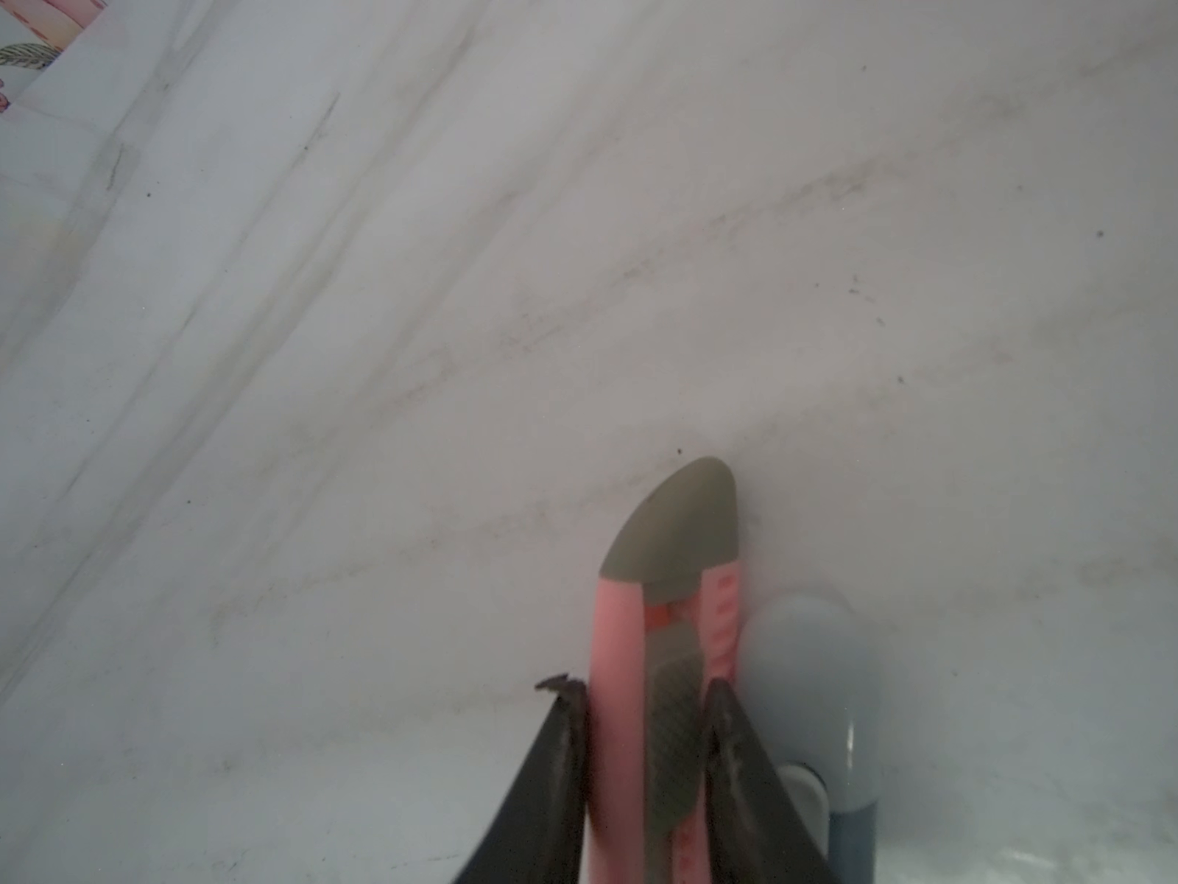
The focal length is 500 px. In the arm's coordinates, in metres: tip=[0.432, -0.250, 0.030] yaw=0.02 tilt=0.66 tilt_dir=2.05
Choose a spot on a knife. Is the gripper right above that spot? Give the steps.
Knife: at (668, 613)
Where the gripper would land: (649, 711)
Error right in the image ≈ 0.005 m
Error up in the image ≈ 0.019 m
Image right, in the arm's axes = (cos(yaw), sin(yaw)) = (cos(0.02), sin(0.02)) = (1.000, 0.020)
Image up, in the arm's axes = (-sin(yaw), cos(yaw)) = (-0.020, 1.000)
Move = error right × image right + error up × image up = 0.005 × (1.000, 0.020) + 0.019 × (-0.020, 1.000) = (0.005, 0.019) m
Goal = tip + move = (0.432, -0.250) + (0.005, 0.019) = (0.437, -0.231) m
Length of the move = √(0.005² + 0.019²) = 0.01965 m
Lined up (within 0.02 m)? 0.01965 < 0.02, so yes
